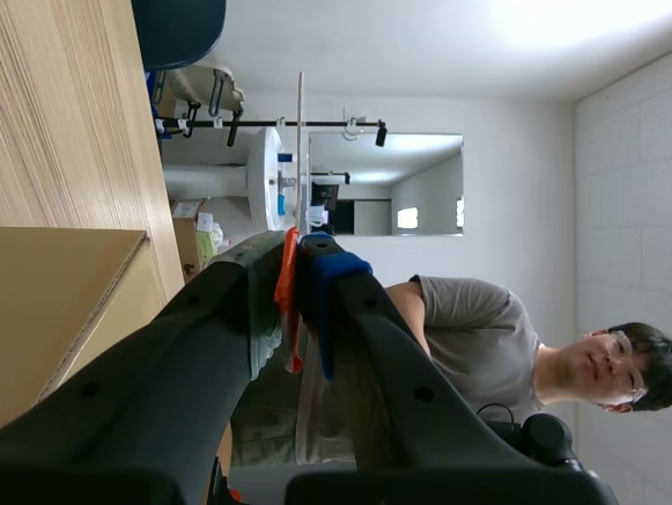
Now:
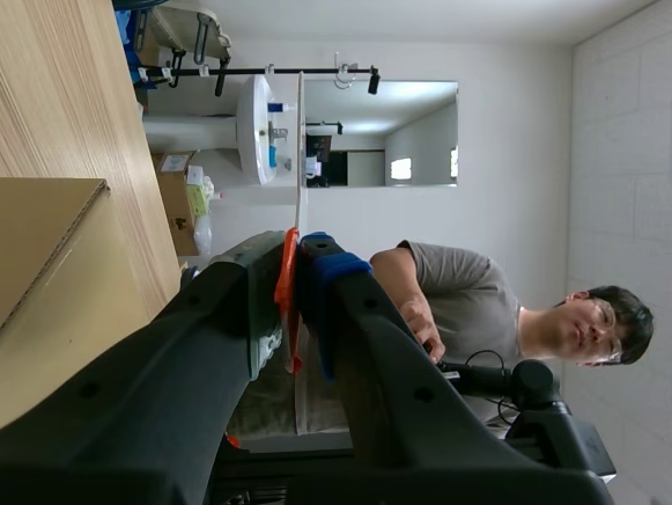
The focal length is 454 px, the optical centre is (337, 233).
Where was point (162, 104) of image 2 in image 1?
[175, 153]
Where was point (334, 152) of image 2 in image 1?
[341, 201]
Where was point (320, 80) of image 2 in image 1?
[329, 132]
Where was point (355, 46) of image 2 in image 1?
[363, 101]
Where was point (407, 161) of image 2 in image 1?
[414, 210]
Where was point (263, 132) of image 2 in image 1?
[272, 181]
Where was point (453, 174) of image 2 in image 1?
[460, 223]
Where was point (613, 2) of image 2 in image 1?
[610, 63]
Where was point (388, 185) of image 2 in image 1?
[394, 234]
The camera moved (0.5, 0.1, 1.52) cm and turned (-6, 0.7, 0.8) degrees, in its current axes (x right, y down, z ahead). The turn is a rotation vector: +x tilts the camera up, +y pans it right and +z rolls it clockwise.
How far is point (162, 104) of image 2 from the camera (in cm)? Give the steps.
In image 1: (175, 153)
Lens distortion: small
Without the rotation = (175, 153) rotated by (6, -0.7, -0.8) degrees = (163, 105)
Parallax in x = 163 − 162 = 1 px, too small to triangulate
Depth ≈ 224.3 cm
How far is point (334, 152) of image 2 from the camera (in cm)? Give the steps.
In image 1: (341, 201)
Lens distortion: small
Without the rotation = (341, 201) rotated by (6, -0.7, -0.8) degrees = (335, 153)
Parallax in x = 335 − 334 = 1 px, too small to triangulate
Depth ≈ 266.7 cm
